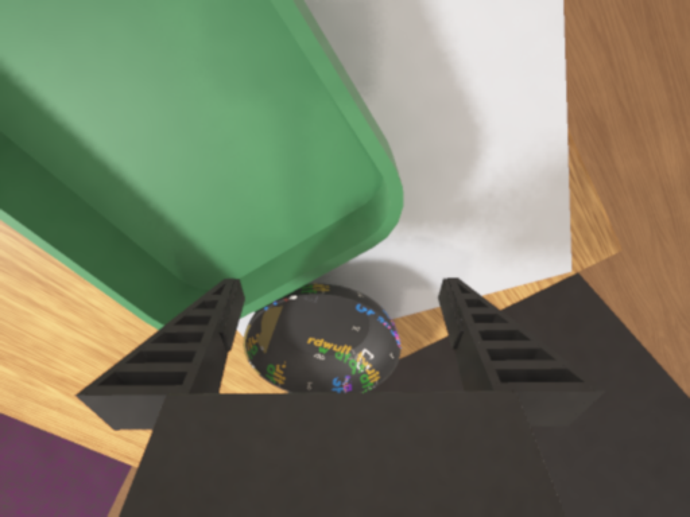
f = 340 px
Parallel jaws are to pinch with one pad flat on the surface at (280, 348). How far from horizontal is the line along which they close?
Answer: 58 degrees
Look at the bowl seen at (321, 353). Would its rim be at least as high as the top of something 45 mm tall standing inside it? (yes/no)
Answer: no
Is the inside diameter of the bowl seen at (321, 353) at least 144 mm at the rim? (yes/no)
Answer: no
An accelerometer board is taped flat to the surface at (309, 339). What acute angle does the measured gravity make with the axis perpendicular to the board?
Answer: 0 degrees
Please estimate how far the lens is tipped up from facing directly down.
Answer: 35 degrees
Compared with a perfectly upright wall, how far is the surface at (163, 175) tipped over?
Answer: 90 degrees
